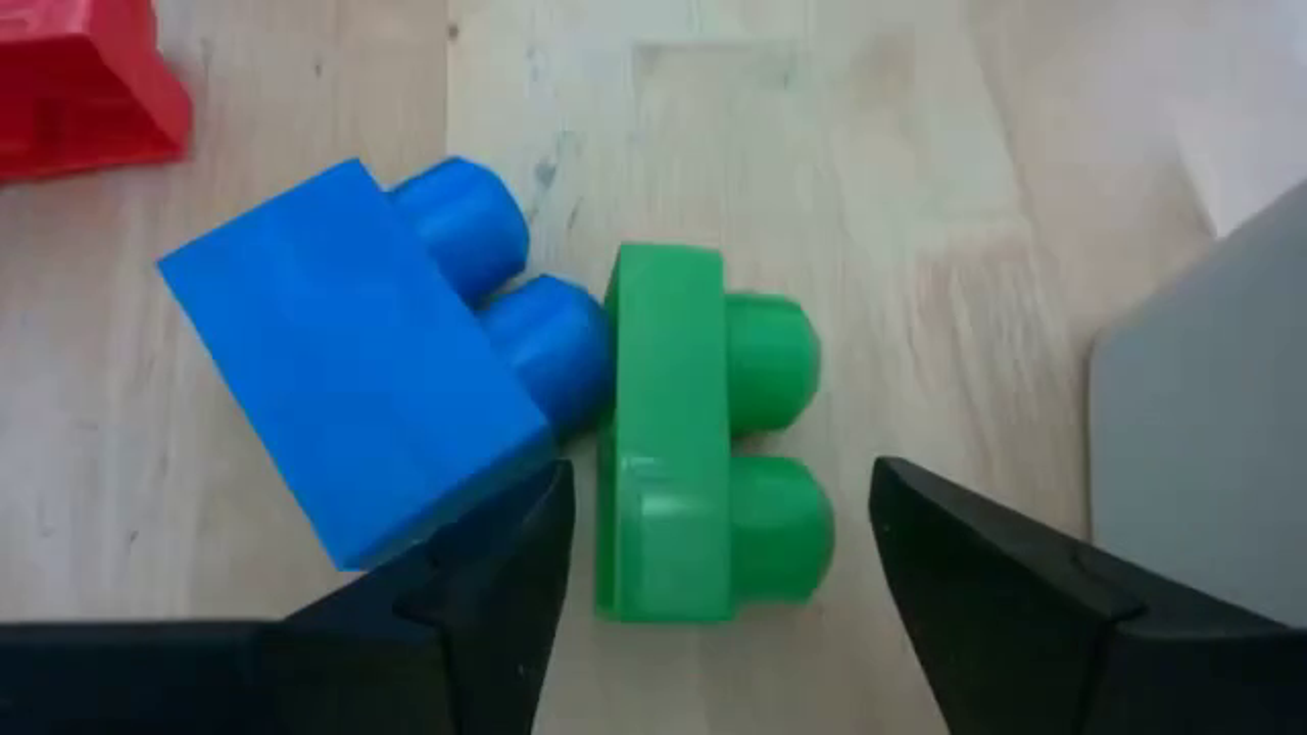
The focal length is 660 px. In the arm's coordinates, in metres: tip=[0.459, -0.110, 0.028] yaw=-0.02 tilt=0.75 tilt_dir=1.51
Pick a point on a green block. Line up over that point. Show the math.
Green block: pixel (695, 460)
Spot straight below the gripper: (720, 482)
Offset right in the picture ≈ -0.004 m
Offset up in the picture ≈ 0.002 m
Picture right, in the arm's axes = (cos(yaw), sin(yaw)) = (cos(-0.02), sin(-0.02)) = (1.000, -0.020)
Picture up, in the arm's axes = (-sin(yaw), cos(yaw)) = (0.020, 1.000)
Move = offset right × picture right + offset up × picture up = -0.004 × (1.000, -0.020) + 0.002 × (0.020, 1.000) = (-0.004, 0.002) m
New position = tip + move = (0.459, -0.110) + (-0.004, 0.002) = (0.455, -0.108) m
Length of the move = √((-0.004)² + 0.002²) = 0.004 m
Lined up already (within 0.02 m)? 0.004 < 0.02, so yes
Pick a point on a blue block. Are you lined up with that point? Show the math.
Blue block: pixel (358, 368)
Spot straight below the gripper: (720, 482)
Offset right in the picture ≈ -0.058 m
Offset up in the picture ≈ 0.016 m
Picture right, in the arm's axes = (cos(yaw), sin(yaw)) = (cos(-0.02), sin(-0.02)) = (1.000, -0.020)
Picture up, in the arm's axes = (-sin(yaw), cos(yaw)) = (0.020, 1.000)
Move = offset right × picture right + offset up × picture up = -0.058 × (1.000, -0.020) + 0.016 × (0.020, 1.000) = (-0.058, 0.017) m
New position = tip + move = (0.459, -0.110) + (-0.058, 0.017) = (0.401, -0.093) m
Length of the move = √((-0.058)² + 0.017²) = 0.060 m
Lined up (within 0.02 m)? 0.060 ≥ 0.02, so no
